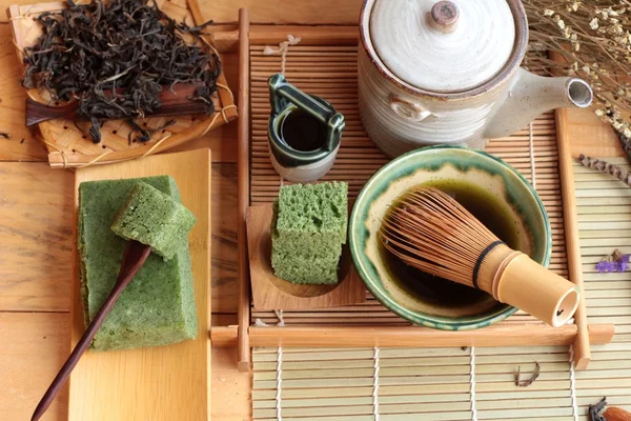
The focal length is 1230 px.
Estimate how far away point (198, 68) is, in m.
0.78
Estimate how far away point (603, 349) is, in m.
0.76
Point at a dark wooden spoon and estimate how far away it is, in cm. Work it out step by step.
Pixel: (166, 98)
Endpoints: (25, 113), (206, 104)
Span in the image = √((206 − 25)² + (113 − 104)²) = 181 px
Physical span ≈ 11.4 cm
Depth = focal length × physical span / span in the image = 1230 × 11.4 / 181 = 77.5 cm
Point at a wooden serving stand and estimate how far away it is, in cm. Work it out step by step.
Pixel: (353, 167)
Endpoints: (240, 107), (609, 341)
Span in the image = √((609 − 240)² + (341 − 107)²) = 437 px
Physical span ≈ 27.5 cm
Depth = focal length × physical span / span in the image = 1230 × 27.5 / 437 = 77.4 cm
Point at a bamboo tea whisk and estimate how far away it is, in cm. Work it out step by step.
Pixel: (473, 256)
Endpoints: (389, 209), (574, 311)
Span in the image = √((574 − 389)² + (311 − 209)²) = 211 px
Physical span ≈ 12.0 cm
Depth = focal length × physical span / span in the image = 1230 × 12.0 / 211 = 70.0 cm
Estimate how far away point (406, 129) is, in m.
0.72
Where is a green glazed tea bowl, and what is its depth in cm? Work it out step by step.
Pixel: (474, 195)
Endpoints: (371, 292), (518, 174)
Span in the image = √((518 − 371)² + (292 − 174)²) = 189 px
Physical span ≈ 11.0 cm
Depth = focal length × physical span / span in the image = 1230 × 11.0 / 189 = 71.6 cm
